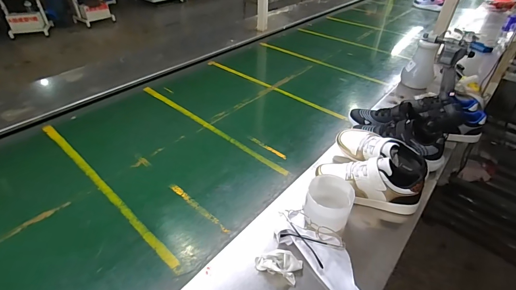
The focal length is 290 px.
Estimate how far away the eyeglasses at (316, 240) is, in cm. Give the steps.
Edges: (287, 209), (339, 248)
Real size ≈ 13.0 cm
Size in pixels = √((339 - 287)² + (248 - 209)²) = 65 px
Depth = focal length × real size / size in pixels = 290 × 13.0 / 65 = 58.0 cm
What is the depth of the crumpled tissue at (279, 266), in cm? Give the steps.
Edges: (254, 259), (295, 278)
Real size ≈ 8.2 cm
Size in pixels = √((295 - 254)² + (278 - 259)²) = 45 px
Depth = focal length × real size / size in pixels = 290 × 8.2 / 45 = 52.8 cm
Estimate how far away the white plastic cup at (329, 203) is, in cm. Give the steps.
Edges: (337, 176), (319, 226)
Real size ≈ 11.1 cm
Size in pixels = √((337 - 319)² + (226 - 176)²) = 53 px
Depth = focal length × real size / size in pixels = 290 × 11.1 / 53 = 60.7 cm
